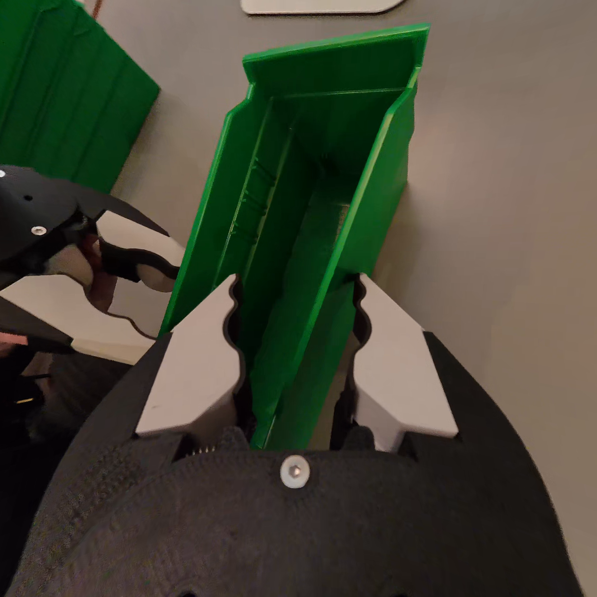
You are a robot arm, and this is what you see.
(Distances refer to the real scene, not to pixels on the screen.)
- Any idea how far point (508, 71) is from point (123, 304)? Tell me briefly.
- approx 0.475 meters
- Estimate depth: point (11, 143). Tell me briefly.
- 0.306 meters or so.
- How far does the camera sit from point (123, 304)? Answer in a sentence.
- The depth is 0.366 meters.
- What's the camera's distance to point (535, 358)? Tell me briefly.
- Roughly 0.153 meters.
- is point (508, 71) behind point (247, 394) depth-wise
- Yes.
